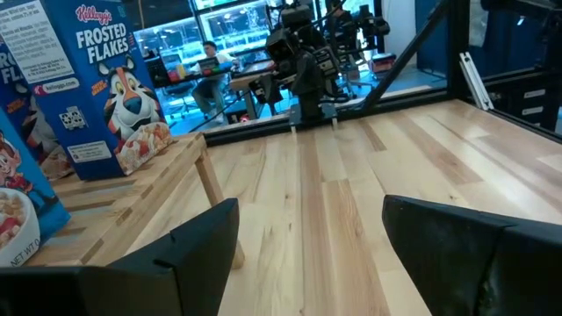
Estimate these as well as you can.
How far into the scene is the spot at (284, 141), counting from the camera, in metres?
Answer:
Around 0.721 m
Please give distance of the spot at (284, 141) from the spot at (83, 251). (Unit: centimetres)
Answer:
Around 60.0 cm
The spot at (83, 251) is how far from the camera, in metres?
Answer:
Around 0.137 m
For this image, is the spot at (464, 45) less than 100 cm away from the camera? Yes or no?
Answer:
Yes
